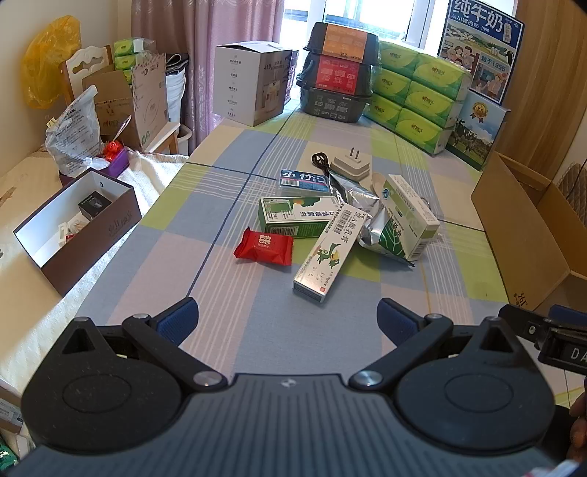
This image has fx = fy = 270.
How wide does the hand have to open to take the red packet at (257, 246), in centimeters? Roughly 3.6 centimeters.
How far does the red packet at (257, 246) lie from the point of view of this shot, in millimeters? The depth is 324 millimeters.
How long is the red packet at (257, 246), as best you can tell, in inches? My estimate is 2.5 inches.
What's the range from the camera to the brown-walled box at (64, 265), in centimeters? Depth: 48.3 centimeters.
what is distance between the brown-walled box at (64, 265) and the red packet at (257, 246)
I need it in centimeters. It's about 51.8 centimeters.
